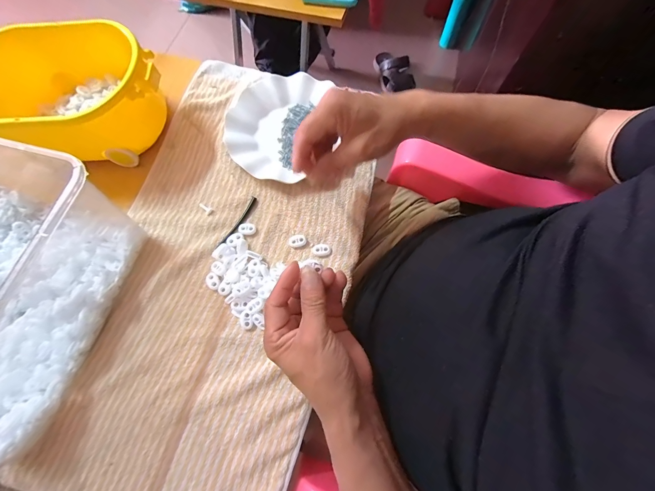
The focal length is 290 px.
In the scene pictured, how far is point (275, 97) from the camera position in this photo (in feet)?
1.46

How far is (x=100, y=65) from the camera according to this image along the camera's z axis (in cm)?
43.1

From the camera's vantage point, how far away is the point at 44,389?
309 millimetres

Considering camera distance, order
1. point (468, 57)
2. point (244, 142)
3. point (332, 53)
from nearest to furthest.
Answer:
1. point (244, 142)
2. point (332, 53)
3. point (468, 57)

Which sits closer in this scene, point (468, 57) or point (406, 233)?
point (406, 233)

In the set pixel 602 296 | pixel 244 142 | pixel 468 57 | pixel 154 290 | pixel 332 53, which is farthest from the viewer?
pixel 468 57

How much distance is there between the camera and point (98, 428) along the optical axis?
314 millimetres

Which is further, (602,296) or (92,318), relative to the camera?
(92,318)

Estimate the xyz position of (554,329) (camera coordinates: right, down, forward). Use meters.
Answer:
(0.153, 0.057, 0.194)

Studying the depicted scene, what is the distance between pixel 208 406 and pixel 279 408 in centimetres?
7.8

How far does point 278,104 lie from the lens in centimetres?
44.7

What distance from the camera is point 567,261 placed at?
215 mm

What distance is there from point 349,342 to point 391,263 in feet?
0.41

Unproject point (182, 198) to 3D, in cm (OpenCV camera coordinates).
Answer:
(-20.3, -6.6, 40.4)

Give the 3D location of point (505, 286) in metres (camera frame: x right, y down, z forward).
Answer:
(0.150, 0.034, 0.243)

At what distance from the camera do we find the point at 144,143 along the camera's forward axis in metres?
0.41

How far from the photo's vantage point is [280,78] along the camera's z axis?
0.45m

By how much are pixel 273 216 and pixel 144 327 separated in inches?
8.15

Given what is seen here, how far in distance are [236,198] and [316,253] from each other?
14.0 centimetres

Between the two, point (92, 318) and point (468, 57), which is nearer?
point (92, 318)

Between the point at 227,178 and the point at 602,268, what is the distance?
16.04 inches

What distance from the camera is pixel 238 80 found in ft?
1.54

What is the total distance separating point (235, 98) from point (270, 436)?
442 mm
